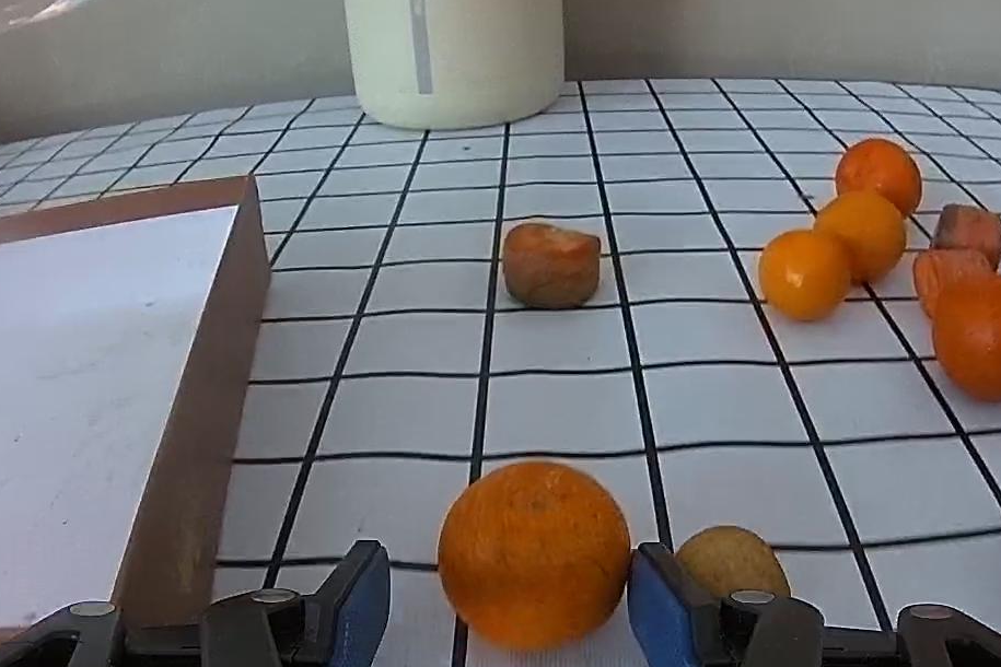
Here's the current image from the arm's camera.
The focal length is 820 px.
<question>Suppose a straight sweep across the picture passes the small yellow-brown fruit @ (731, 563) and then the large orange @ (534, 556). Does it end on the left or right side?</question>
<answer>left</answer>
<question>Reading across the image the way English is read, which one comes later, the small yellow-brown fruit @ (731, 563) or the large orange @ (534, 556)?</question>
<answer>the small yellow-brown fruit</answer>
